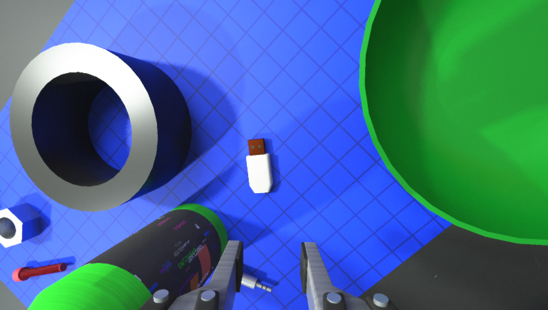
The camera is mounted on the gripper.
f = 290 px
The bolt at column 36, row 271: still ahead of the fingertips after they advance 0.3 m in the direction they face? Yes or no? no
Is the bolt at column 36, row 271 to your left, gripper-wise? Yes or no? yes
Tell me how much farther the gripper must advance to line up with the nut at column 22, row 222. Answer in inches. about 4.2 in
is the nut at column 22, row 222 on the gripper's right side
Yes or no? no
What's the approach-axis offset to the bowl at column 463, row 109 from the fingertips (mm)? about 67 mm
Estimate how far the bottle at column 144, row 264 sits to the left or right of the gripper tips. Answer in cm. 6.6 cm left
